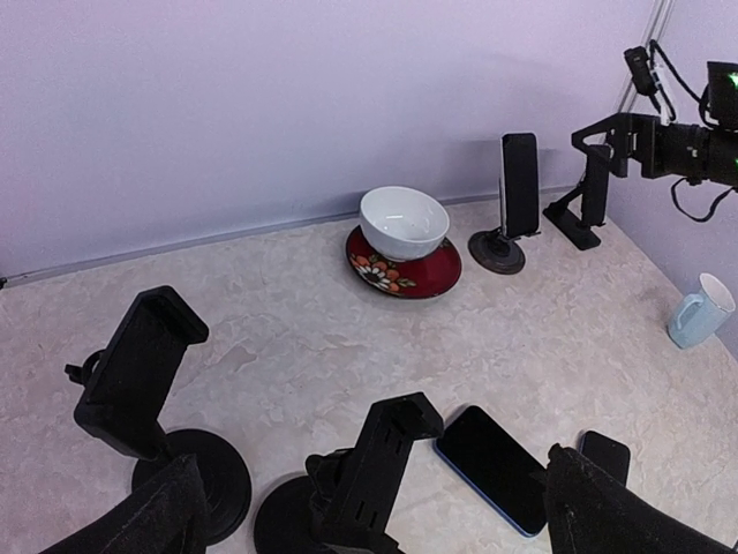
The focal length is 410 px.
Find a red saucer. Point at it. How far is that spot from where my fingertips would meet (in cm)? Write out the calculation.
Where the fingertips would meet: pixel (375, 478), depth ~ 9.4 cm
Red saucer: pixel (427, 277), depth ~ 54.0 cm
Forward = object depth - fingertip depth = 54.0 - 9.4 = 44.6 cm
Right of the fingertips ~ 7.5 cm
Down from the fingertips ~ -5.0 cm
Total distance = sqrt(forward**2 + right**2 + down**2) = sqrt(44.6**2 + 7.5**2 + (-5.0)**2) = 45.5 cm
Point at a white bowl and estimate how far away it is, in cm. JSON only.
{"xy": [404, 222], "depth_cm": 56.8}
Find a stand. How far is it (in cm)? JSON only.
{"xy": [496, 253], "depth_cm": 60.1}
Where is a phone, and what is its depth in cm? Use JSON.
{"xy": [477, 449], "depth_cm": 37.6}
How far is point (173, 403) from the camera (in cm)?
36.7
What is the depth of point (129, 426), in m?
0.138
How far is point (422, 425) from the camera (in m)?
0.169
